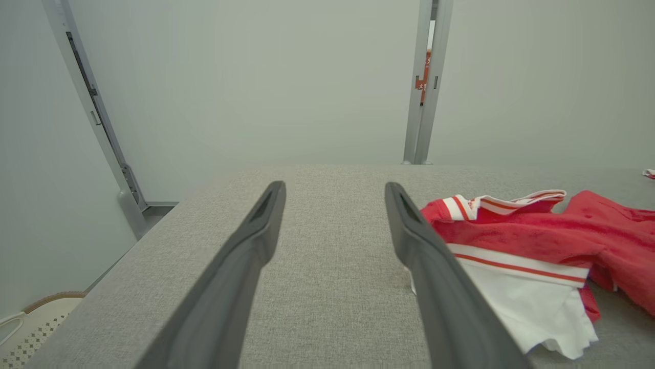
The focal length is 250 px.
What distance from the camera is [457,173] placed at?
44.5 centimetres

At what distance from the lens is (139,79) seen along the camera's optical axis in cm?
73.4

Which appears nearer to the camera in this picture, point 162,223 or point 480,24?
point 162,223

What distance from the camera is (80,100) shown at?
1.801 ft

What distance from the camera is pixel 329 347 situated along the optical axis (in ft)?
0.652

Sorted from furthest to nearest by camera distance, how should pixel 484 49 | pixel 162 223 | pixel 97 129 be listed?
pixel 484 49 > pixel 97 129 > pixel 162 223

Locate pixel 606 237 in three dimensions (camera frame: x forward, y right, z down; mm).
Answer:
(215, 256, 55)

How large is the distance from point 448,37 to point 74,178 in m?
0.976

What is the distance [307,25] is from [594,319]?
74.5 cm

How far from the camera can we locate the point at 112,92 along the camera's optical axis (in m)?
0.754

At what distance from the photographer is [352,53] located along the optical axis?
0.679m

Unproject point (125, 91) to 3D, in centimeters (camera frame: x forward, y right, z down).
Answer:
(75.3, -62.6, -26.4)

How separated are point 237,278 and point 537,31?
35.32 inches

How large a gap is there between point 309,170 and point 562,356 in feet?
1.297

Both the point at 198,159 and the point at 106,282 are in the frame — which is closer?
the point at 106,282

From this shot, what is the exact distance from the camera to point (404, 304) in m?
0.225

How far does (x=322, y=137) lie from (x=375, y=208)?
1.576ft

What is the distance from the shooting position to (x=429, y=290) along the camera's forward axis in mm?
67

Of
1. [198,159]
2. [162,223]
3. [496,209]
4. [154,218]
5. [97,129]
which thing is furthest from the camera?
[154,218]

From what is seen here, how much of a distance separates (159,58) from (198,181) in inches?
15.77

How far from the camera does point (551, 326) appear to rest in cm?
19.6

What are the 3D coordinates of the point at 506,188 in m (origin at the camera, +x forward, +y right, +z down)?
(0.389, 0.284, 0.018)

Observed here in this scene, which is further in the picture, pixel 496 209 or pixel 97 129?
pixel 97 129
